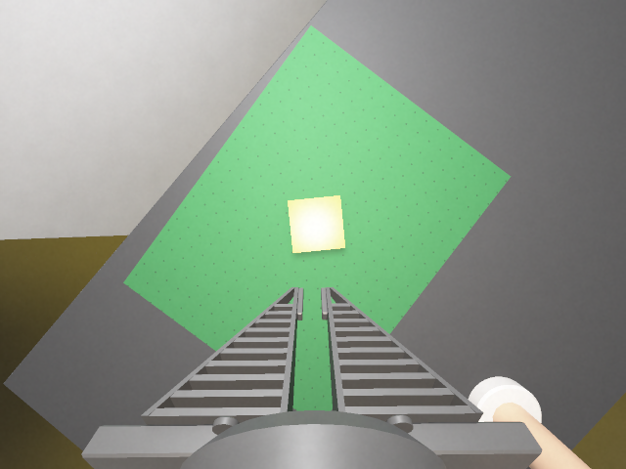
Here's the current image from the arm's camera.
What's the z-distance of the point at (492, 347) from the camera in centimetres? 34.0cm.
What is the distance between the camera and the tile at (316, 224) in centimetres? 33.0cm.
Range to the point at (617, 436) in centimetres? 123.4cm.
